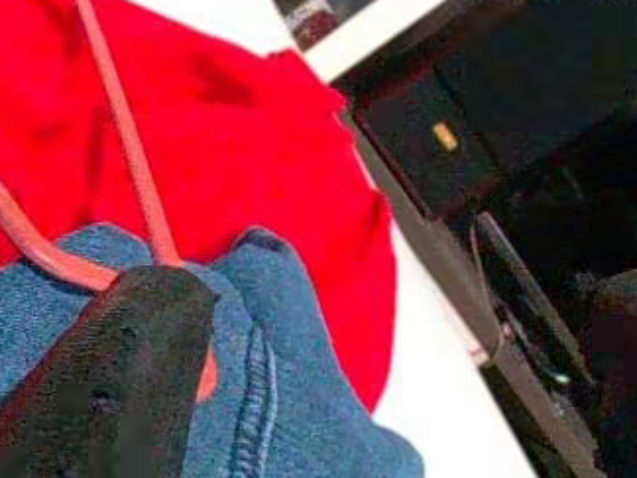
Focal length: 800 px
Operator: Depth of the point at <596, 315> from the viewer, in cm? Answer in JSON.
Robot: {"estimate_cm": 9.8}
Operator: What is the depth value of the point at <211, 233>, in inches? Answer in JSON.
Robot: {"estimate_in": 13.6}
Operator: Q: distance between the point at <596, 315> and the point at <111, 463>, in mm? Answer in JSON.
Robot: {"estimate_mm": 61}
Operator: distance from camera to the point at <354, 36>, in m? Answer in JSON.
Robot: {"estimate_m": 1.262}
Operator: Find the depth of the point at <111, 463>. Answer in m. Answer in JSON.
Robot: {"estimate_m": 0.069}
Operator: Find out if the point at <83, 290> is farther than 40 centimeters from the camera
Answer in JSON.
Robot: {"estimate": false}
